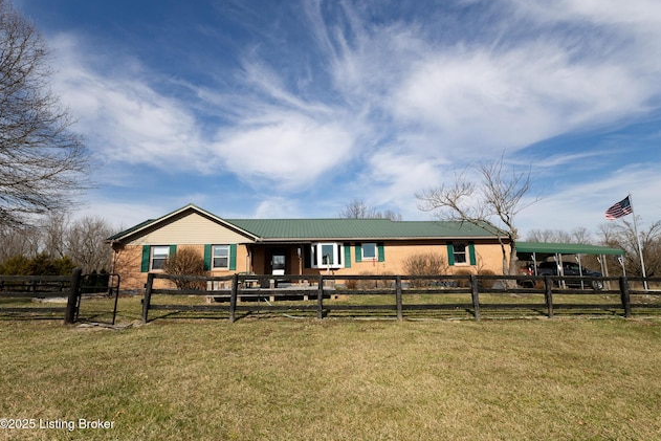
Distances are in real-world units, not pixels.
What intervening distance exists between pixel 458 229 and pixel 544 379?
19499mm

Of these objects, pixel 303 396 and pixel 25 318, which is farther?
pixel 25 318

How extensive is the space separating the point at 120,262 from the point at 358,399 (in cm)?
2034

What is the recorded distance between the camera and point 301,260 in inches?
865

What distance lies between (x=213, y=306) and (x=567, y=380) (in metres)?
8.33

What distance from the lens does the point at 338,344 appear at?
6965mm

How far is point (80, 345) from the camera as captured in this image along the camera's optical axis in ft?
22.4

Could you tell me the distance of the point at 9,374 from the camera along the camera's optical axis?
5.09 metres

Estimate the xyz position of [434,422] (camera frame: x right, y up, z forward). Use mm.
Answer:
(1144, -2236, 3683)

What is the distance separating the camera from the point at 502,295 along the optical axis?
52.2 ft

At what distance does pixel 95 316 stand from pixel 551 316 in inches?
543

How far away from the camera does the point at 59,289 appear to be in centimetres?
1828

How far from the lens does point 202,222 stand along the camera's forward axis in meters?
20.8

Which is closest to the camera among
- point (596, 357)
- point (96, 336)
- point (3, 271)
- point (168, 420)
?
point (168, 420)

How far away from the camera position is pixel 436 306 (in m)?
9.55

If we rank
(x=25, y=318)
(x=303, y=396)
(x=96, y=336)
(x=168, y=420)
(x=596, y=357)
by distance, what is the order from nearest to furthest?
(x=168, y=420) → (x=303, y=396) → (x=596, y=357) → (x=96, y=336) → (x=25, y=318)

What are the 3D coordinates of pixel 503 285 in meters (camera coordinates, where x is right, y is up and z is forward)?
(9.96, -3.77, 19.23)

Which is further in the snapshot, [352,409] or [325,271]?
[325,271]

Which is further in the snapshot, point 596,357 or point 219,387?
point 596,357

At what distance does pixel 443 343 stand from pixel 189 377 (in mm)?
4920

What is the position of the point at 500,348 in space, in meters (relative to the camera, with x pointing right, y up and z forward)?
(3.38, -2.55, 6.65)

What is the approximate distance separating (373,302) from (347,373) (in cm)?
935

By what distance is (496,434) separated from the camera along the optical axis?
3444 millimetres
